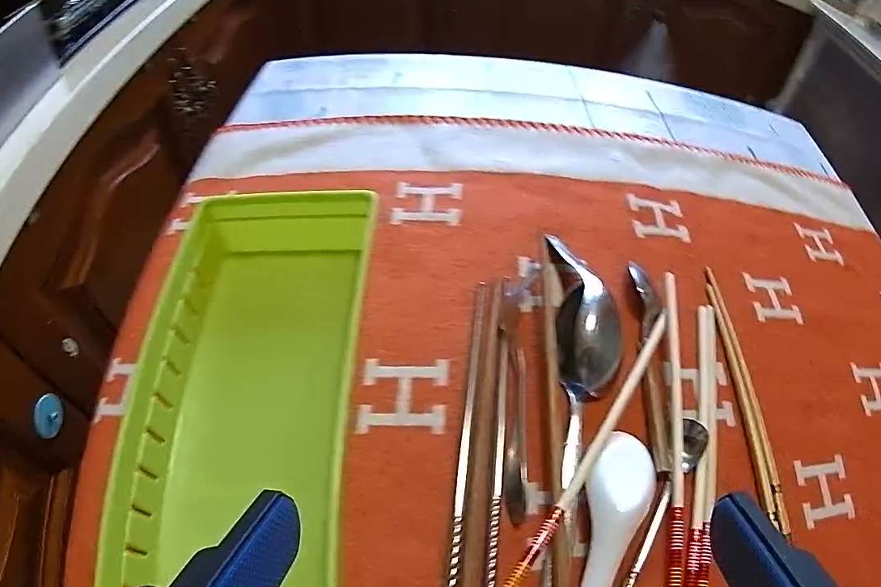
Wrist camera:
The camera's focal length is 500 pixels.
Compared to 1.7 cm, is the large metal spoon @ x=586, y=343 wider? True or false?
true
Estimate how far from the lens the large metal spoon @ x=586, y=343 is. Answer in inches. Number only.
10.7
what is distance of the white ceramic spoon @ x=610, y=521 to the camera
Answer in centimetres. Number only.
22.7
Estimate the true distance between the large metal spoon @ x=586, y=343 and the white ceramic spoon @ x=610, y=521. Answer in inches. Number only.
3.9
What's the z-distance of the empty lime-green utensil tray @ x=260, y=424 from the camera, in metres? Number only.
0.245
